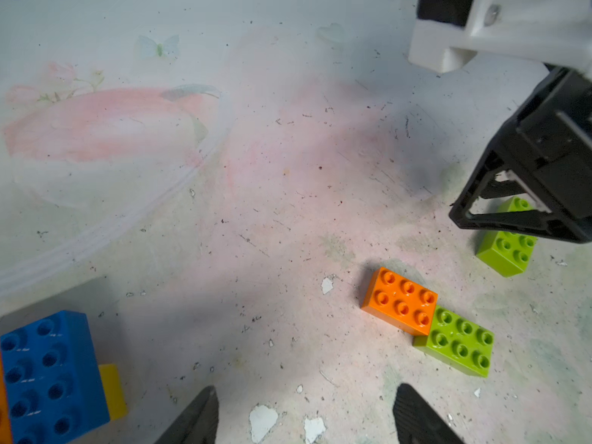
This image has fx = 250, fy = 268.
Input: Between the lime brick at column 457, row 342 and the orange brick at column 399, row 301, which lies closer to the gripper fingers?
Output: The orange brick
